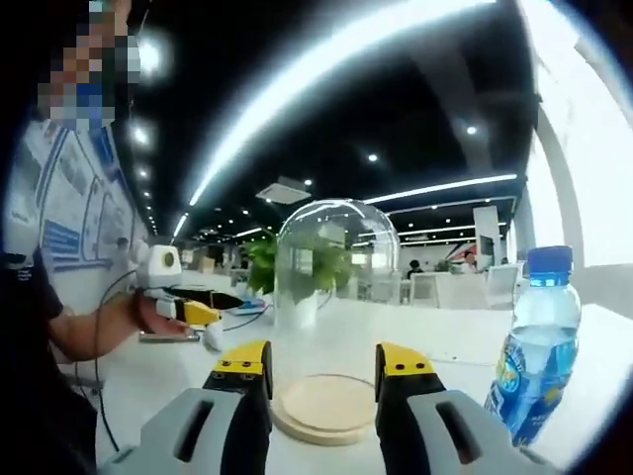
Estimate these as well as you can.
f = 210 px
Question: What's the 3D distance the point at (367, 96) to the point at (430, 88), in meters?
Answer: 0.765 m

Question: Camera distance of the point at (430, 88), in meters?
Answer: 1.649 m

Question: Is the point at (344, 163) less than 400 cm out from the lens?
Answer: yes

